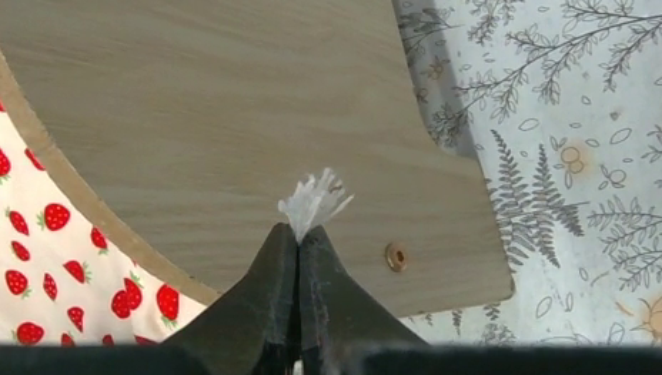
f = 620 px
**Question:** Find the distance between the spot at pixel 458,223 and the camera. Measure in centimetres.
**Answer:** 30.0 cm

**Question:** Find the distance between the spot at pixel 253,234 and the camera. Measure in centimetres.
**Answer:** 20.0 cm

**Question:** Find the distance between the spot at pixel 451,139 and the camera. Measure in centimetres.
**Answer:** 35.1 cm

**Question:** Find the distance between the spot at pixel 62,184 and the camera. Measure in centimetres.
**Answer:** 16.5 cm

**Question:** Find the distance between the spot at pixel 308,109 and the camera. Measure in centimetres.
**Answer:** 24.1 cm

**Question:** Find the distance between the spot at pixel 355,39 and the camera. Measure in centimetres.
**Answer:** 28.3 cm

